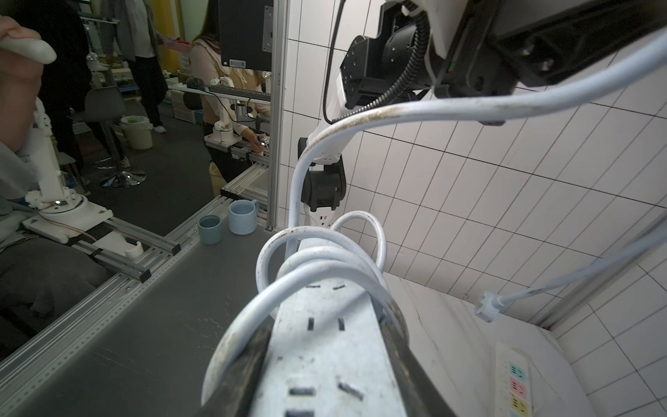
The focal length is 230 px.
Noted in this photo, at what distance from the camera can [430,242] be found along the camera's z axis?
78.7 centimetres

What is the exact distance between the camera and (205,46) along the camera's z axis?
120.4cm

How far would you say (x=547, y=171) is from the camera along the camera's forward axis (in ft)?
1.942

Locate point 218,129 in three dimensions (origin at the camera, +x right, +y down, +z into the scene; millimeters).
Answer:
(-604, -418, 1331)

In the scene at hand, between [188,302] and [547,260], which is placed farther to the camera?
[547,260]

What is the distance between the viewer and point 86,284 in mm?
625

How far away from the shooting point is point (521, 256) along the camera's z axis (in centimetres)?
72.2

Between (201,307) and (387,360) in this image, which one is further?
(201,307)

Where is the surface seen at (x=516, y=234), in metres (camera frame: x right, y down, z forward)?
(0.573, 0.071, 0.693)

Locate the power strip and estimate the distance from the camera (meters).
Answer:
[324,354], 0.079 meters

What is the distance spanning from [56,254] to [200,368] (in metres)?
0.517

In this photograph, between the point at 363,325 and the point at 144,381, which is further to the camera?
the point at 144,381

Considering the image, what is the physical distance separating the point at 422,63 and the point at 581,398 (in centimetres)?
93.1

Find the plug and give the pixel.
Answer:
(485, 310)

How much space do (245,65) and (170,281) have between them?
680 millimetres

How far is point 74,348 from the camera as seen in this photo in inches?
20.43

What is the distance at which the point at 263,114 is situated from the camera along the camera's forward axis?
89.1 cm

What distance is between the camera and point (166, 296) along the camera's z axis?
64.4cm

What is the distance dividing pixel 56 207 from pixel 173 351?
56.6 cm
